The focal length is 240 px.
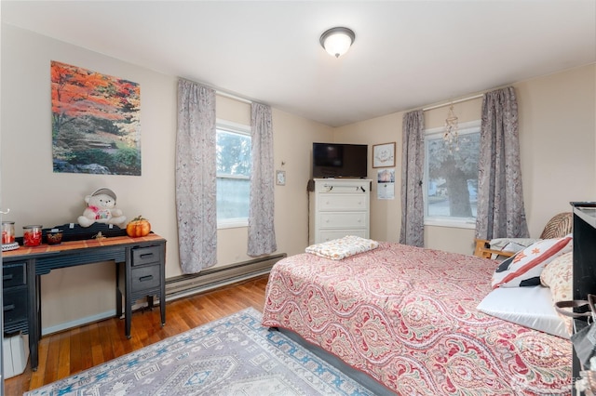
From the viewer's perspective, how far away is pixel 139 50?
7.27 feet

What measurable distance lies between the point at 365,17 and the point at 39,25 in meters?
2.50

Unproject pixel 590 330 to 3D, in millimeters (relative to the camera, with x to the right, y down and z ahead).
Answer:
(710, 322, 594)

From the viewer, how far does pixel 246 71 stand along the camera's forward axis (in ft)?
8.45

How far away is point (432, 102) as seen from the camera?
11.1 feet

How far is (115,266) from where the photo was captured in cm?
237

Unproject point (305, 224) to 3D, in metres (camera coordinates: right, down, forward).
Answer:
(0.14, 0.46, 4.24)

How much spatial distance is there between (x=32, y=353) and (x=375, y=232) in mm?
3993

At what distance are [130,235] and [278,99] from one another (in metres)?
2.39

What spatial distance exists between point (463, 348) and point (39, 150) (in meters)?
3.17

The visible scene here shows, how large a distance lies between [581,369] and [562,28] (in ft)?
8.19

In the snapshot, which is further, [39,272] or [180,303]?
[180,303]

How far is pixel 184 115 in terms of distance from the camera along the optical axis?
2721mm

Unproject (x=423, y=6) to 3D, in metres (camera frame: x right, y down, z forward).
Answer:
(0.85, -1.30, 1.67)

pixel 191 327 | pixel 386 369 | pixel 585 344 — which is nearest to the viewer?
pixel 585 344

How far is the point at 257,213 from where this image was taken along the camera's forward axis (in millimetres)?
3430

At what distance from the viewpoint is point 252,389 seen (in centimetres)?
148

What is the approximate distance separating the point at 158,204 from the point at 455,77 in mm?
3507

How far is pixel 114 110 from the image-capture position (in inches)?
92.1

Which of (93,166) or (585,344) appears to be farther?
(93,166)

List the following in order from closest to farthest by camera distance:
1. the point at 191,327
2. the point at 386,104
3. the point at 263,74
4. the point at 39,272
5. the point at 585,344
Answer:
the point at 585,344
the point at 39,272
the point at 191,327
the point at 263,74
the point at 386,104

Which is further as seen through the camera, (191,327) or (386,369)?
(191,327)

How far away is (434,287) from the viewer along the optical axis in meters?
1.41
